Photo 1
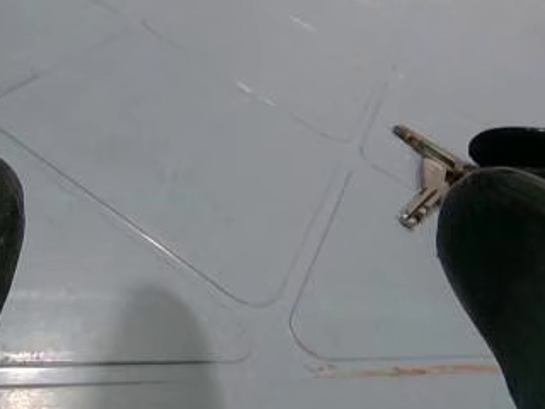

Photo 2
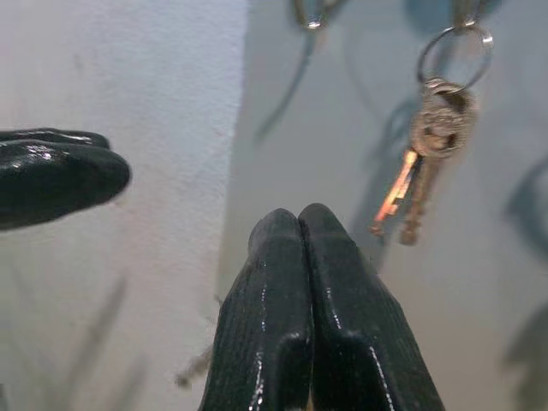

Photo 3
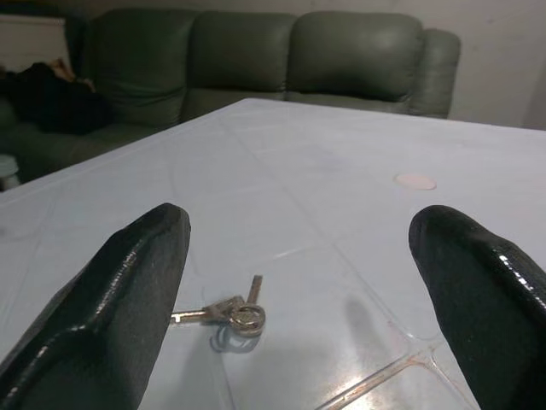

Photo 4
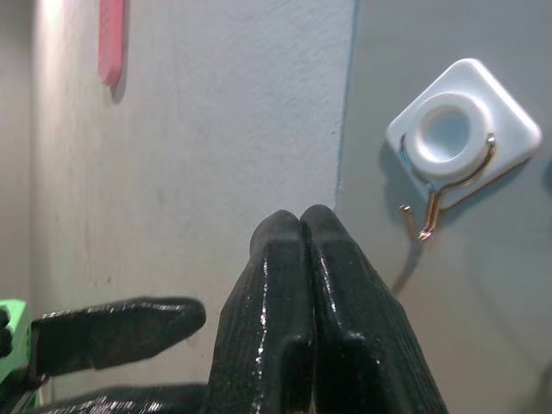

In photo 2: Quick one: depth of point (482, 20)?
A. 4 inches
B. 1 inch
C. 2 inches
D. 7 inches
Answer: A
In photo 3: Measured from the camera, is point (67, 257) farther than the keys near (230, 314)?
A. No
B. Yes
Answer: B
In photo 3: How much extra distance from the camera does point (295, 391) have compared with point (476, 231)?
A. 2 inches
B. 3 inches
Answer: B
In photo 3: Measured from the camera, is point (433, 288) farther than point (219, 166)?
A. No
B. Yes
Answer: A
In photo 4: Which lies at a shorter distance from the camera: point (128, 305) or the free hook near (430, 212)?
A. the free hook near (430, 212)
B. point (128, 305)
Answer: A
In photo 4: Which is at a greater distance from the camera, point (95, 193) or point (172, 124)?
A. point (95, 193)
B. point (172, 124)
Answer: A
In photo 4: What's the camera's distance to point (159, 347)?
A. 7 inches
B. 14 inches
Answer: A
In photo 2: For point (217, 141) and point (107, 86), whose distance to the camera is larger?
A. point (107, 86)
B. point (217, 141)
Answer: A
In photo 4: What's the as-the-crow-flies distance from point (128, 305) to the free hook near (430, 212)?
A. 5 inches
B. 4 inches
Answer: A
